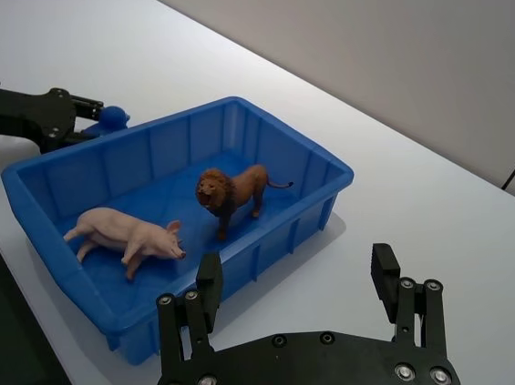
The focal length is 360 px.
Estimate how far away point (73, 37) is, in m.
0.630
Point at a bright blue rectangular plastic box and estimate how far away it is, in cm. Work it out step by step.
Location: (140, 170)
Endpoints: (129, 128), (246, 283)
Span in the image = sqrt((246 - 129)^2 + (283 - 128)^2) = 194 px
Actual span ≈ 17.9 cm
Depth = focal length * actual span / span in the image = 360 * 17.9 / 194 = 33.2 cm
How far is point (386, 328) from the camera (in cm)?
30.1
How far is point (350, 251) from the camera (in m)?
0.358
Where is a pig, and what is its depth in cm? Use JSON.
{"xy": [112, 229], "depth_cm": 28.9}
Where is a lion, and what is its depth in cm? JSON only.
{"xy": [220, 193], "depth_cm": 29.9}
